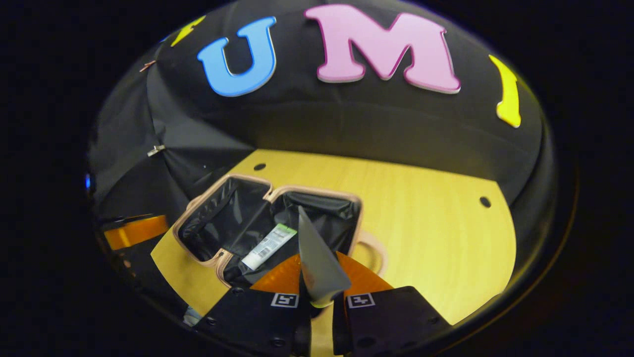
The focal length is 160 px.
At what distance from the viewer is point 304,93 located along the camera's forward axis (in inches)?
15.12

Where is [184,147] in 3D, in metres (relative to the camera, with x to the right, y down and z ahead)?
(-0.635, -0.192, 0.536)

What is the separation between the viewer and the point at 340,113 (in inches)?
16.23

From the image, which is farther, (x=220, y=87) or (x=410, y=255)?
(x=220, y=87)

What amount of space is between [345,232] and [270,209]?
0.628 feet

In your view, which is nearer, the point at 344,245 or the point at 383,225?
the point at 344,245

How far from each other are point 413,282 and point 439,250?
114 millimetres

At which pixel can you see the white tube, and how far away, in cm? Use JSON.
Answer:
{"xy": [270, 240], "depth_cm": 32.8}

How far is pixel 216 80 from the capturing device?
0.362m

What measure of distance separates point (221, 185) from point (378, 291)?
1.803 ft

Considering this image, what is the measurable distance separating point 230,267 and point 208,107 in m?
0.670

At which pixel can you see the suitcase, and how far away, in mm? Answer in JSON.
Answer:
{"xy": [317, 193], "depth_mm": 385}

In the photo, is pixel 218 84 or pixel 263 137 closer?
pixel 218 84

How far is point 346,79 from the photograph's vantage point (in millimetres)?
314

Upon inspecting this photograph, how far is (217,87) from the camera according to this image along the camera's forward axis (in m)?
0.390

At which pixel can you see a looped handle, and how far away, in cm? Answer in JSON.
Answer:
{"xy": [373, 244], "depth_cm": 27.9}

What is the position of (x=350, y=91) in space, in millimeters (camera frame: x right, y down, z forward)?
(85, -269, 344)

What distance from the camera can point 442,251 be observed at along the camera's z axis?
255mm

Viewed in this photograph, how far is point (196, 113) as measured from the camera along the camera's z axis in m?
0.495

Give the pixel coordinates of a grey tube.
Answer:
(317, 250)

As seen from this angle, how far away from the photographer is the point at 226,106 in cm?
47.4
